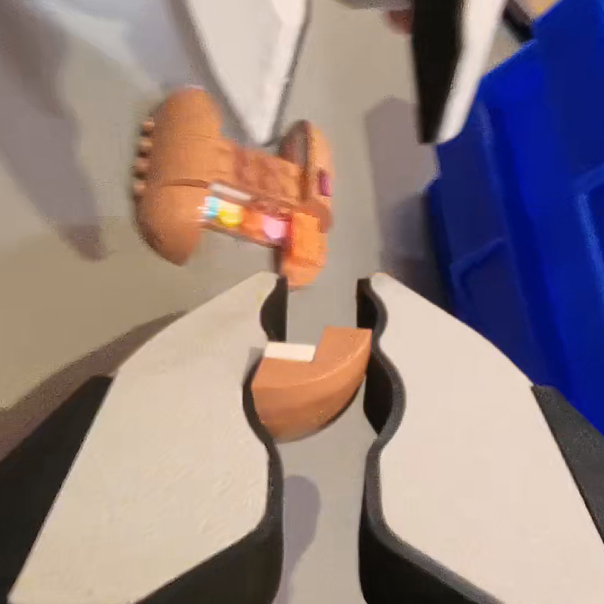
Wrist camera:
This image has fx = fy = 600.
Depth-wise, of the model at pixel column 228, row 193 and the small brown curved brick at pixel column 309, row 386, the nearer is the small brown curved brick.
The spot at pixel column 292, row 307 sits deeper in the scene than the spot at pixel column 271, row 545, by 0.128 m.
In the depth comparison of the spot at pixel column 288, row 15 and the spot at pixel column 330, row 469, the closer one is the spot at pixel column 288, row 15.
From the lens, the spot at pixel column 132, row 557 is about 0.068 m away.
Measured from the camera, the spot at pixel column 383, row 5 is 0.153 m away.
